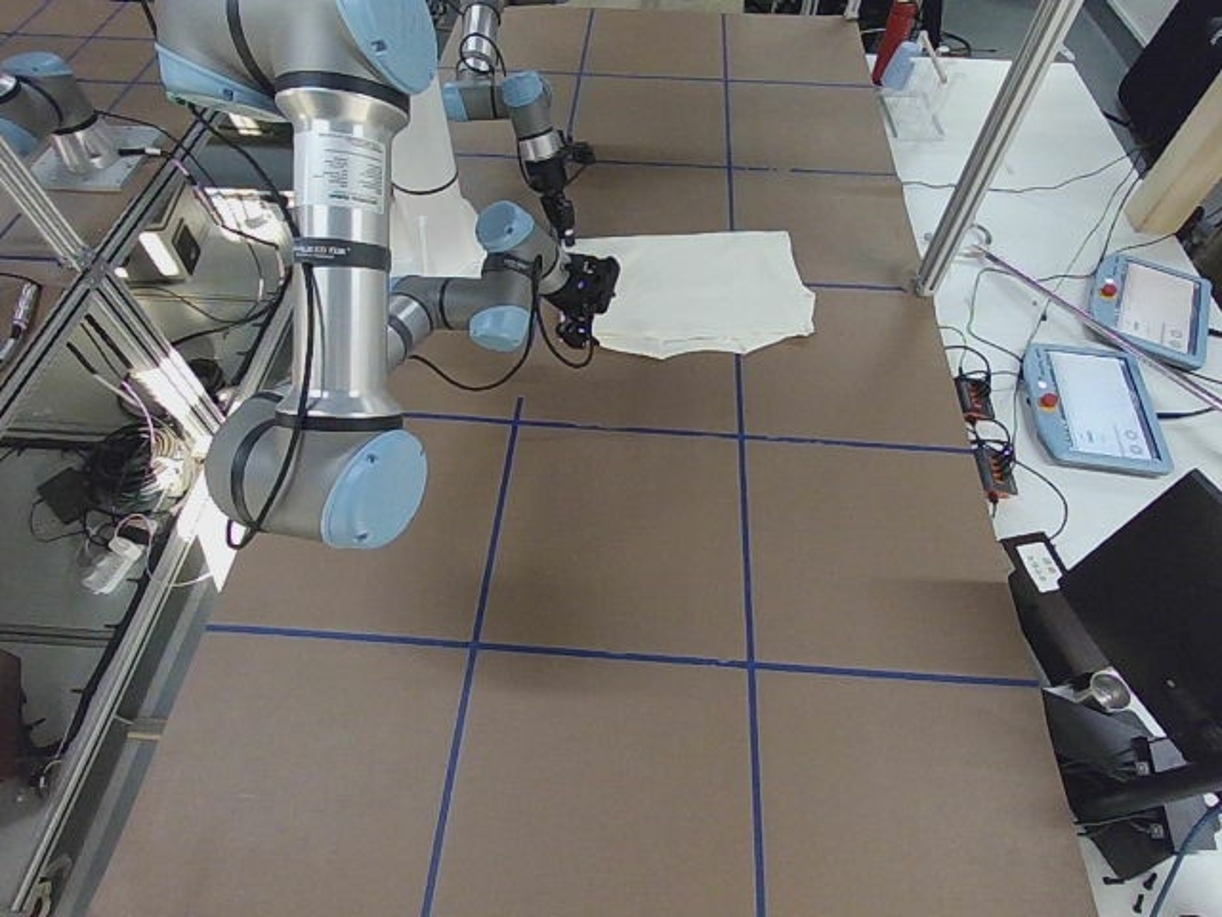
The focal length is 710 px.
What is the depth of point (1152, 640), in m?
0.88
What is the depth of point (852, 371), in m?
1.32
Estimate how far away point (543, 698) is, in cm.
97.8
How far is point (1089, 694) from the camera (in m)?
1.04
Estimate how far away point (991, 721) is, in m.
0.96
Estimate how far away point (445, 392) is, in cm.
127.8
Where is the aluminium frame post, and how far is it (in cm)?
(1049, 31), 101.1 cm
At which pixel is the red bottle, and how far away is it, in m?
(898, 27), 1.977 m
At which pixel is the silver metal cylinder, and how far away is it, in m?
(1108, 686), 1.060 m
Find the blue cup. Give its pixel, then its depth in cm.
(896, 73), 195.5 cm
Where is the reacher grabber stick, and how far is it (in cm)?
(972, 249), 166.1 cm
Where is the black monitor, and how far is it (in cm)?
(1152, 593), 86.1 cm
